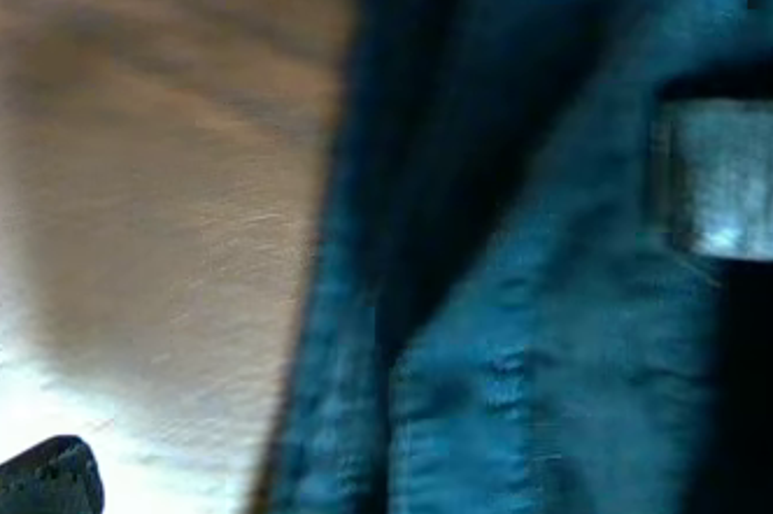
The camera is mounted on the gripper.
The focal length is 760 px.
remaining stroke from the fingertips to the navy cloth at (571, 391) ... 72 mm
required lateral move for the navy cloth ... Right
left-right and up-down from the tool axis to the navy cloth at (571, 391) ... 28 mm to the right, 47 mm down
